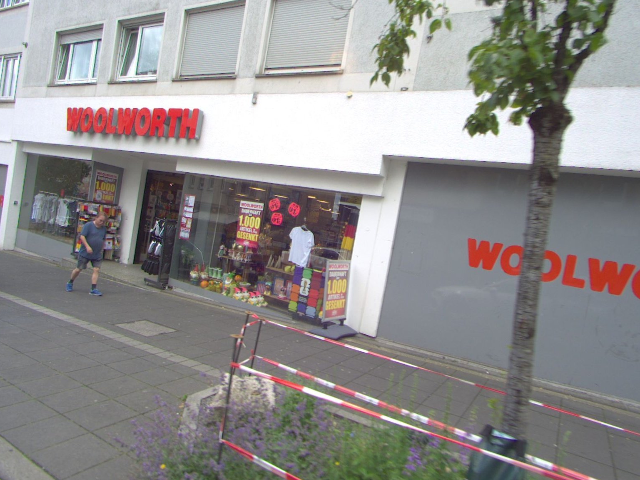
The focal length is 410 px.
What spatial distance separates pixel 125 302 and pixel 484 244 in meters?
6.05

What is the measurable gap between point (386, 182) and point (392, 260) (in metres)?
1.20

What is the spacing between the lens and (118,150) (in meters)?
9.93

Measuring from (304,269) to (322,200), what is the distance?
344 inches

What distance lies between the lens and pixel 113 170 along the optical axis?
1155cm

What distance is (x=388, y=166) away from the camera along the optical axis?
21.5 feet

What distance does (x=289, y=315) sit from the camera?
7.58m

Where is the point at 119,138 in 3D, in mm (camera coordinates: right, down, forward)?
(-4765, -2307, 9897)

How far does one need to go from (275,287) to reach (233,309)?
1019 millimetres

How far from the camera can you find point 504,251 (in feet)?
18.7

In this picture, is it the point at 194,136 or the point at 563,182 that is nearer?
the point at 563,182

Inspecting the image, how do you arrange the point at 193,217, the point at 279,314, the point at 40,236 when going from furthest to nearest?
the point at 40,236, the point at 193,217, the point at 279,314

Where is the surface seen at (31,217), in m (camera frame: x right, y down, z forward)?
(-9.26, -0.69, 13.30)

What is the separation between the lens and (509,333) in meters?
5.53

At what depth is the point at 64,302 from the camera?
690cm

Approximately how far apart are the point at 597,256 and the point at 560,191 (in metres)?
3.89

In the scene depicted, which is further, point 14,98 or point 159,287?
point 14,98

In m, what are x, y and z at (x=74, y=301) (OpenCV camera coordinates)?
(-4.20, 1.01, 7.02)

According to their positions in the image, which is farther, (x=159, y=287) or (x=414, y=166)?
(x=159, y=287)

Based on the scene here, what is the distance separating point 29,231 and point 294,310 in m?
10.4

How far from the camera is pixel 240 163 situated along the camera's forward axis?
814cm

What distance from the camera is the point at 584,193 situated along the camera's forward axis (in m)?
5.21

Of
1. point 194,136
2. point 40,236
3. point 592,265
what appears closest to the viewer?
point 592,265
